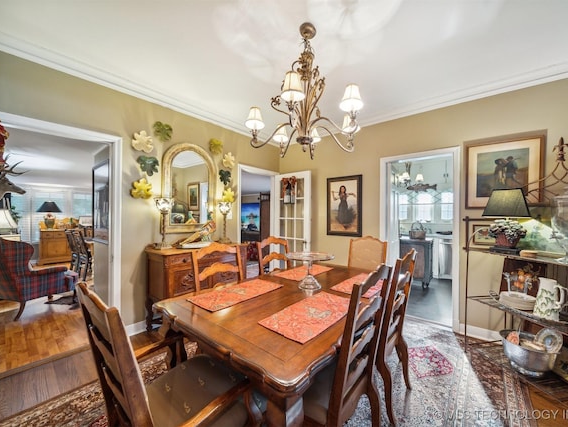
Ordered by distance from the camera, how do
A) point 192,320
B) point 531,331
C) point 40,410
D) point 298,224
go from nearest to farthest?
1. point 192,320
2. point 40,410
3. point 531,331
4. point 298,224

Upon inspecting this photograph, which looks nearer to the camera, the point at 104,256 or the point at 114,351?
the point at 114,351

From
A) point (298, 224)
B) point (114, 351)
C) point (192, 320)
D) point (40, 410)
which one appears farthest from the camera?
point (298, 224)

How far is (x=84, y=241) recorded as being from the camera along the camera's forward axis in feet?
13.8

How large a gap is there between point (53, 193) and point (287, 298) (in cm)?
954

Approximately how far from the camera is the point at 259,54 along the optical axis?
6.76 ft

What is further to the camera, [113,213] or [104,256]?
[104,256]

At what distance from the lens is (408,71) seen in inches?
87.3

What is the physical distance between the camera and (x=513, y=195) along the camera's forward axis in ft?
6.39

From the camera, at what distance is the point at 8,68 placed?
2030mm

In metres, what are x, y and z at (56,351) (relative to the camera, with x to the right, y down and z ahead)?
(-2.15, 1.31, 2.40)

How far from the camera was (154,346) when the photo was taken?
1236 mm

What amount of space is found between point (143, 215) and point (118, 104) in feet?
3.84

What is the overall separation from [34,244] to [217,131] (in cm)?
755

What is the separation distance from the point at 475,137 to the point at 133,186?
374 cm

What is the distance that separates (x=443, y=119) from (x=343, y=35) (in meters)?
1.69

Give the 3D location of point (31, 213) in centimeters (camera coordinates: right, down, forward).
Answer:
(-733, 1, 740)

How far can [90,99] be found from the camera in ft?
7.86

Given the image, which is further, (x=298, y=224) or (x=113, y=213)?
(x=298, y=224)

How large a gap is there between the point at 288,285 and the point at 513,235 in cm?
201

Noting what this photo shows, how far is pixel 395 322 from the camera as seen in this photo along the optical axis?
1.53 m

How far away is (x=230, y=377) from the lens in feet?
4.12

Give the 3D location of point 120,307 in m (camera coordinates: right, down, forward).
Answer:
(-1.69, 0.98, 2.58)
